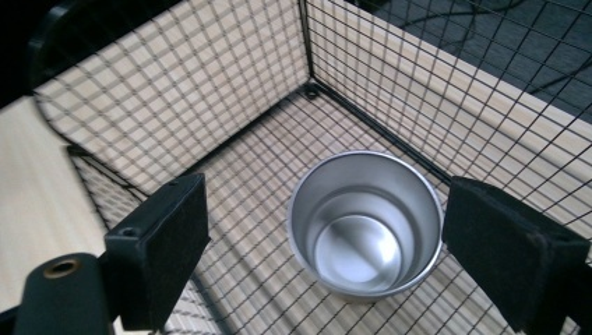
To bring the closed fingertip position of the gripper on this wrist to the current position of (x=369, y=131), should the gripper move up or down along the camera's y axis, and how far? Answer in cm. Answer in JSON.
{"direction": "up", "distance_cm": 4.2}

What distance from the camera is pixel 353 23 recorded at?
35.4 centimetres

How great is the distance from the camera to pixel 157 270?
63 mm

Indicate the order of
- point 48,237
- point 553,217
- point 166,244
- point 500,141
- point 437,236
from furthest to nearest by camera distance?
point 48,237
point 500,141
point 553,217
point 437,236
point 166,244

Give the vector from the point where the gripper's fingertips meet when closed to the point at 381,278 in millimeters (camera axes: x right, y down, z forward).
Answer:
(53, 70, 101)

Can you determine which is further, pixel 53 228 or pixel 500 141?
pixel 53 228

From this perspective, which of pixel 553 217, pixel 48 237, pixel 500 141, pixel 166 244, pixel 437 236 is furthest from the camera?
pixel 48 237

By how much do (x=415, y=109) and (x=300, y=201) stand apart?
6.75 inches

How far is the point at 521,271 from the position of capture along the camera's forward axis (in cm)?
6.3

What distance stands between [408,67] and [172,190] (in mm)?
293

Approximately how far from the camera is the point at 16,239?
283mm

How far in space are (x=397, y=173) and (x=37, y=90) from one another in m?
0.205

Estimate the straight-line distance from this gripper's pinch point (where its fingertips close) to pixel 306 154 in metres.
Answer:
0.170

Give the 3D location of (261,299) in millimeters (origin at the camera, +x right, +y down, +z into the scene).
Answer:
(-25, 98, 226)

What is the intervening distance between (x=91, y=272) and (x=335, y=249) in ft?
0.618

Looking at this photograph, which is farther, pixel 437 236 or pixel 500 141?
pixel 500 141

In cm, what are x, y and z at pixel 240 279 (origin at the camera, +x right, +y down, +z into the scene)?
(-4.2, 8.6, 23.4)

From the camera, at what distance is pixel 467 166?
25.1 centimetres

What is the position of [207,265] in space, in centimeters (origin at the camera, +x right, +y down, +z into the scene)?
(-7.0, 7.9, 24.3)

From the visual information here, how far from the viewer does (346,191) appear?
0.204m

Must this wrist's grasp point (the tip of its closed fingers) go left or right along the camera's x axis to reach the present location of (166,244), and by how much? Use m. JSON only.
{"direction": "left", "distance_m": 0.037}

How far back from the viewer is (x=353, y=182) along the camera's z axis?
19.5 centimetres

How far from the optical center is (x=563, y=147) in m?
0.244

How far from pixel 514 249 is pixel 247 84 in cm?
30.4

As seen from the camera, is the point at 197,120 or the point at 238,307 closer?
the point at 238,307

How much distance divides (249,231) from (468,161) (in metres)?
0.192

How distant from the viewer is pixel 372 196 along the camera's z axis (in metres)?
0.205
